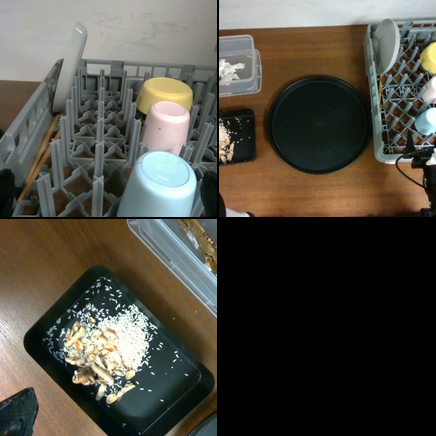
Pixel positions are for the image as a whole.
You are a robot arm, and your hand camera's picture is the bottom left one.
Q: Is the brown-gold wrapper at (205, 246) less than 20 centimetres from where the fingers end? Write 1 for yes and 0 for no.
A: 0
